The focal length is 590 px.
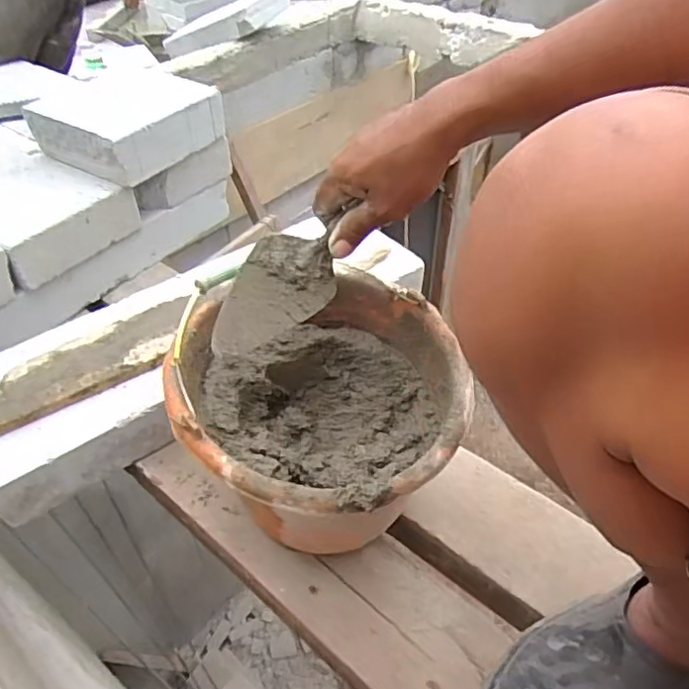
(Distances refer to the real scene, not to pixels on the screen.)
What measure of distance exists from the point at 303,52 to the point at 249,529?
198.1cm

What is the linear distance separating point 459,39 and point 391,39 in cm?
34.2

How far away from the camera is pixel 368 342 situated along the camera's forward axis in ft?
2.071

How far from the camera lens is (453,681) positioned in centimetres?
51.9

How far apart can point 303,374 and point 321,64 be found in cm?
195.4

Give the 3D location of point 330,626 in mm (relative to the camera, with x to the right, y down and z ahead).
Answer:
(-13, 265, 558)

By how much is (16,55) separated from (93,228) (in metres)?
0.669

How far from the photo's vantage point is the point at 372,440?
57.5 cm

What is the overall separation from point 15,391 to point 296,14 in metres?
2.021

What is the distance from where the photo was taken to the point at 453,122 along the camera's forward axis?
421 mm

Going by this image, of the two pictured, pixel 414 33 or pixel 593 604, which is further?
pixel 414 33

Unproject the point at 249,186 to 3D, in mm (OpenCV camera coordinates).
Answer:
(-345, -575, 2162)

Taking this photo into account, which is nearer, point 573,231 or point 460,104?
point 573,231

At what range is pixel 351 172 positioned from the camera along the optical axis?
1.514ft

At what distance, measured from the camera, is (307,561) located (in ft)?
1.971

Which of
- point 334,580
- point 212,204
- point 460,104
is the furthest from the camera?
point 212,204

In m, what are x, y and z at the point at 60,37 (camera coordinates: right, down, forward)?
(-0.612, -0.663, 1.280)

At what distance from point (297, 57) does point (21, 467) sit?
1948mm

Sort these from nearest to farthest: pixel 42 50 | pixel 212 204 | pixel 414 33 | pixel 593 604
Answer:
pixel 593 604 < pixel 212 204 < pixel 42 50 < pixel 414 33

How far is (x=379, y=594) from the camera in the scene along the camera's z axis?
578 millimetres

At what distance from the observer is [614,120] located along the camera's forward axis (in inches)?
8.63

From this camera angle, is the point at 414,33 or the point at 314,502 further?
the point at 414,33

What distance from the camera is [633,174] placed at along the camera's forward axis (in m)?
0.201
